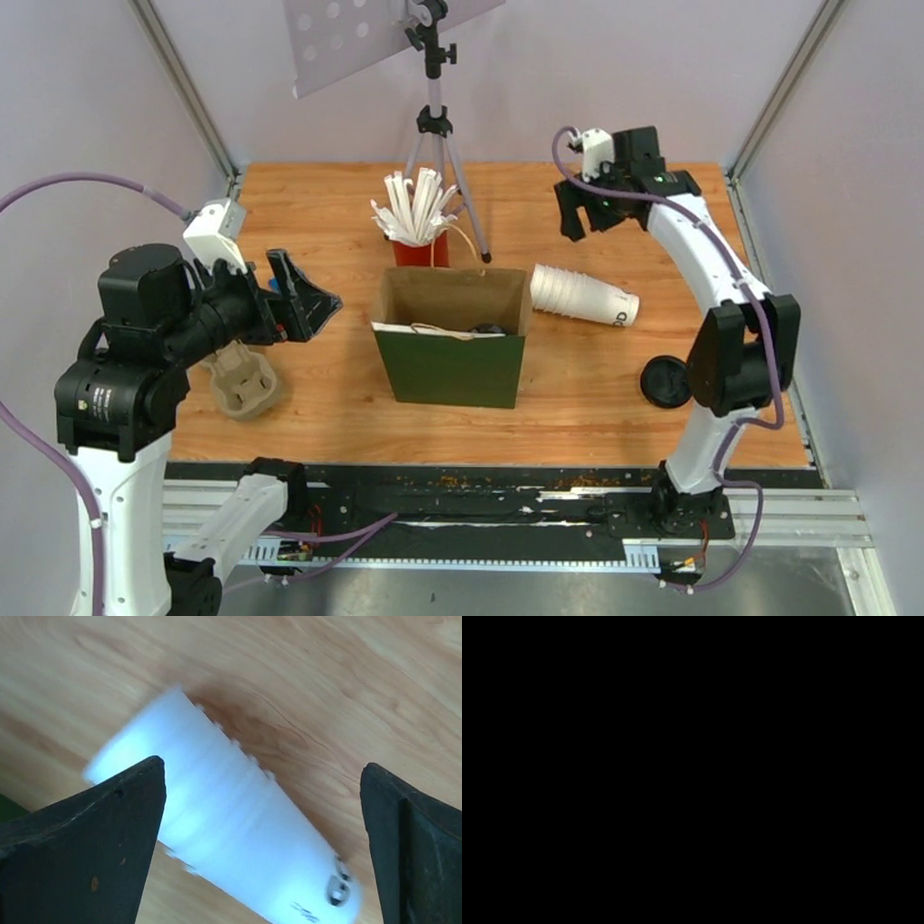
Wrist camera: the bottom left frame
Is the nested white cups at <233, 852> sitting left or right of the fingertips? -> left
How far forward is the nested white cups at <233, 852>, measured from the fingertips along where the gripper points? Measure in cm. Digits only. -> 1.1
